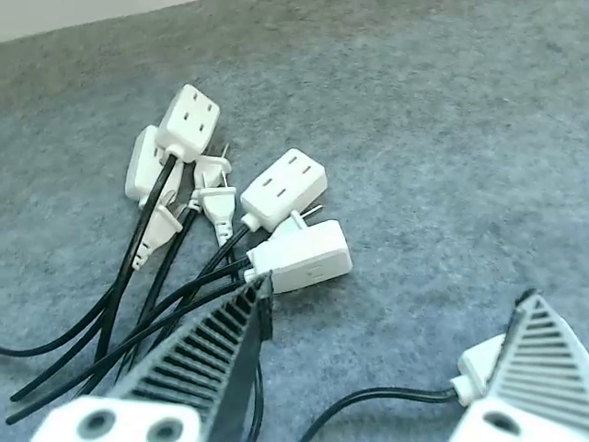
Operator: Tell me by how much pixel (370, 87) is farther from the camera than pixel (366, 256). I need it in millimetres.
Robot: 76
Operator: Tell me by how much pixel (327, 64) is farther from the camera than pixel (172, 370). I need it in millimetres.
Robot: 259
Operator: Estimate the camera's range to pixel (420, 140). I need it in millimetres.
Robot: 308
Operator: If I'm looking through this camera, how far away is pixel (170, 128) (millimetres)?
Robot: 282
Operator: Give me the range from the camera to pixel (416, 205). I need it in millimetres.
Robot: 274
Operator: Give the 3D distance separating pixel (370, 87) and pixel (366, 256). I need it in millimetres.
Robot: 150
